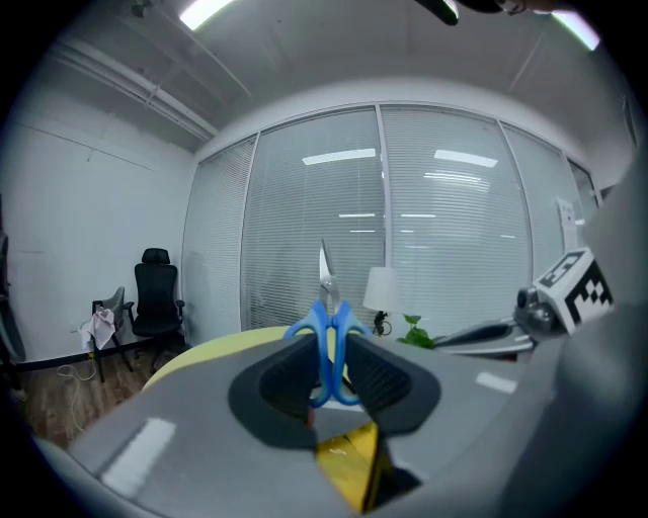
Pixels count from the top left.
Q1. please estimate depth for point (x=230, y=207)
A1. 120.5 centimeters.

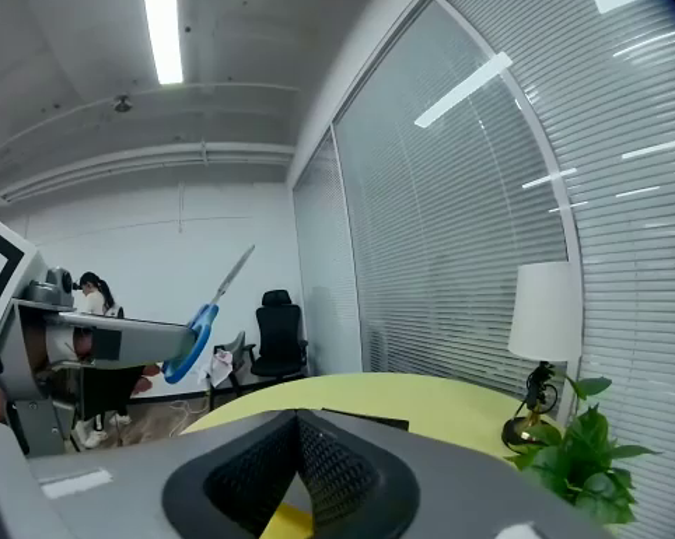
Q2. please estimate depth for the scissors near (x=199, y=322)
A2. 14.7 centimeters.

